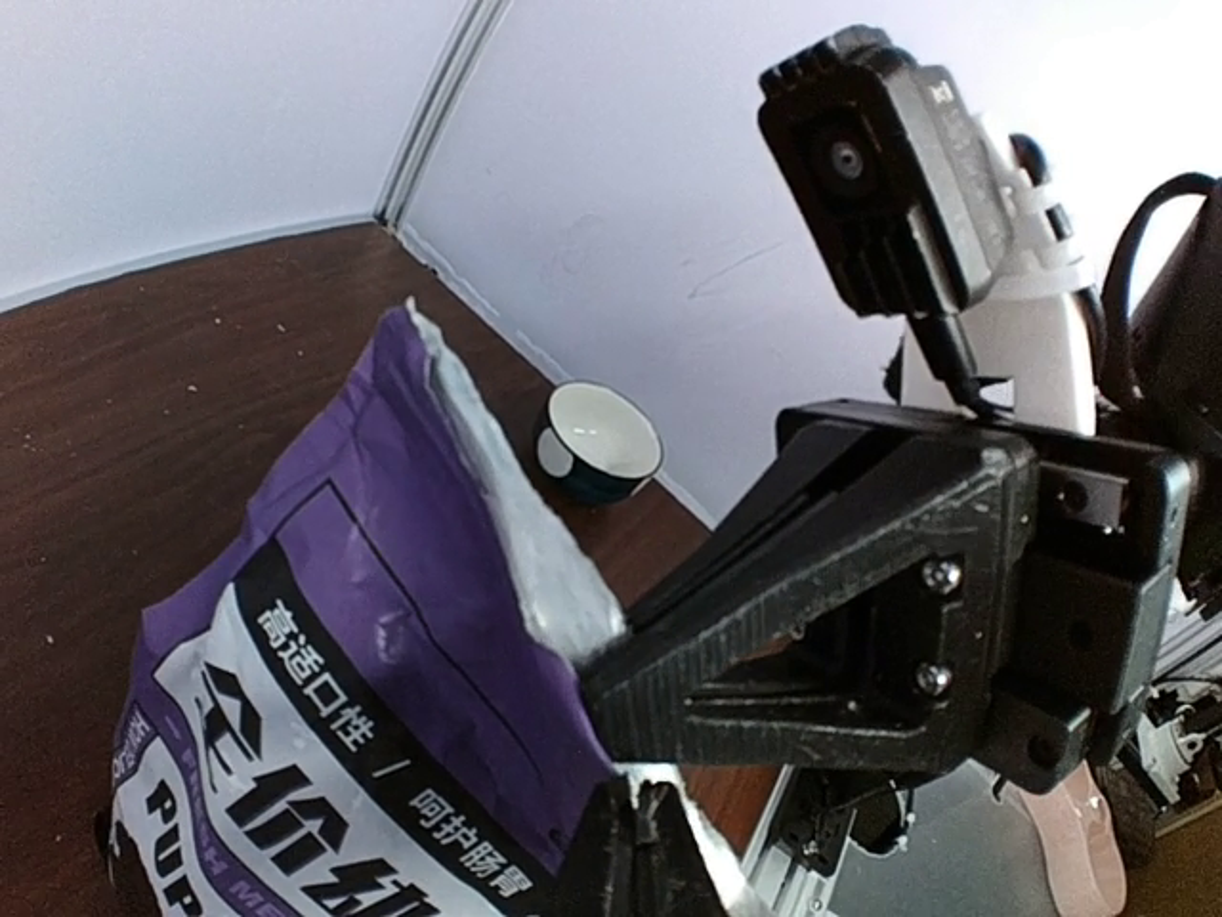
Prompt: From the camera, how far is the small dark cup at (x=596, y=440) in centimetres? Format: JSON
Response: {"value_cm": 53.3}

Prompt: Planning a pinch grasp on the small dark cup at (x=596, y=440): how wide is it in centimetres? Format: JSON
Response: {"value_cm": 10.5}

